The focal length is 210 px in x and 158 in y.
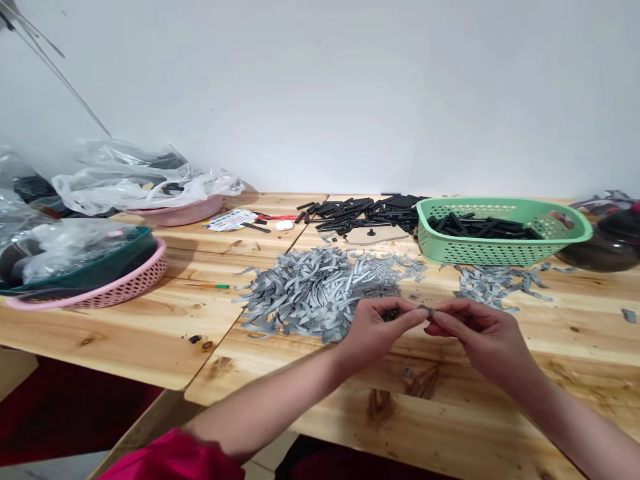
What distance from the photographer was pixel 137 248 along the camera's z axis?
457 mm

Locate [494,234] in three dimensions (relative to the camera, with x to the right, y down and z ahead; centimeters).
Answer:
(37.4, -1.7, 40.8)

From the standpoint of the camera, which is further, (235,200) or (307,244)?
(235,200)

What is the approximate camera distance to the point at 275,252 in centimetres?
53.4

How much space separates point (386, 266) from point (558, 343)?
0.292m

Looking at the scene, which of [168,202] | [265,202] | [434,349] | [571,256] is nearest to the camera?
[434,349]

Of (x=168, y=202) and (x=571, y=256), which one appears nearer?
(x=571, y=256)

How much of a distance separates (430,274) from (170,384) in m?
0.480

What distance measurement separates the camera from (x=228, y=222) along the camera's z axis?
28.20 inches

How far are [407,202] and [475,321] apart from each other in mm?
544

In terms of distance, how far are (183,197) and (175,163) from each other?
0.383 meters

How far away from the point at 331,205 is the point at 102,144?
78.6cm

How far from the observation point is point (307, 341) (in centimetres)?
33.4

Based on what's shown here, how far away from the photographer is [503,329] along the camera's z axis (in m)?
0.201

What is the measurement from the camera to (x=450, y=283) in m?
0.384

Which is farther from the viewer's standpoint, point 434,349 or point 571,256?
point 571,256

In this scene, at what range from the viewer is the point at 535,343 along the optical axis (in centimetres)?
27.6

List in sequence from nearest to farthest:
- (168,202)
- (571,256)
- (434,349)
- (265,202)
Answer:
(434,349) → (571,256) → (168,202) → (265,202)

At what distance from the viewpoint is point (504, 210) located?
0.449m

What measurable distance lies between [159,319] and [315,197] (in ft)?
2.068

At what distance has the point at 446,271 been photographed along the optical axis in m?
0.410

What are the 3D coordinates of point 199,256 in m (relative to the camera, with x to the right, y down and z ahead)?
(-0.313, 0.056, 0.580)

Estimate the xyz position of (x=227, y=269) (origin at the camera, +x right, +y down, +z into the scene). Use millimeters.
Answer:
(-214, 90, 516)
